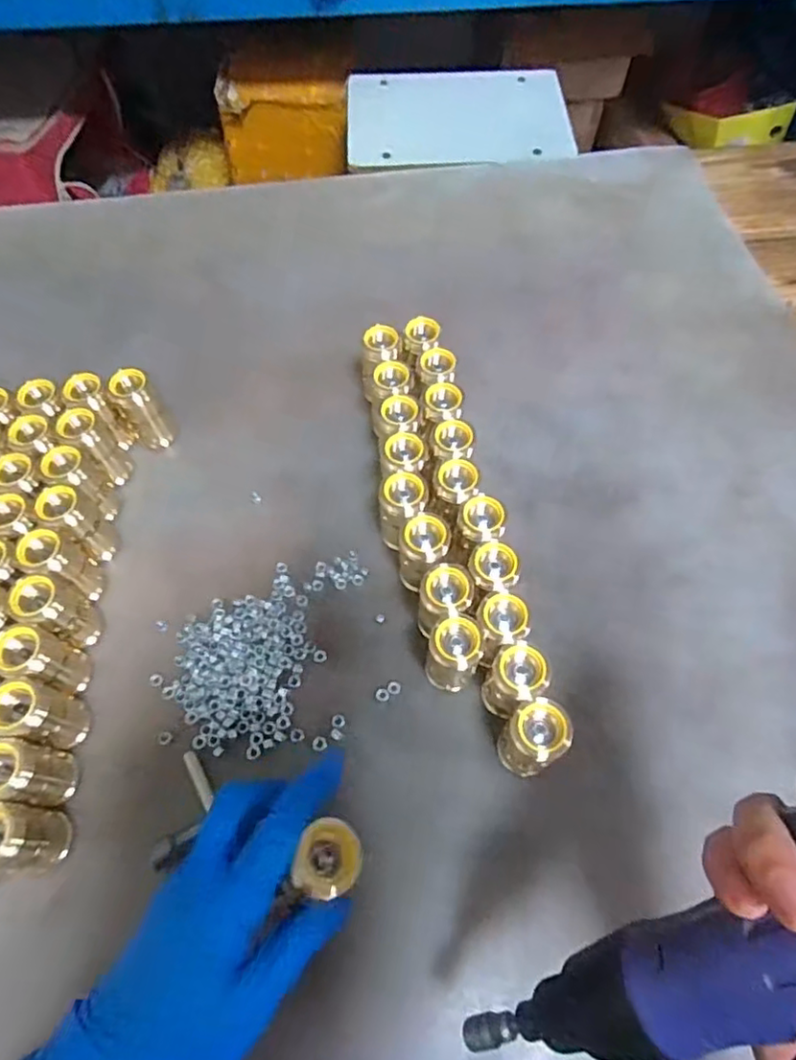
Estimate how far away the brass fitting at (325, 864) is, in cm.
27.0
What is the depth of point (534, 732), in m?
0.326
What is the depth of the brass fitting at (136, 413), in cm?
45.9
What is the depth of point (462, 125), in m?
0.935
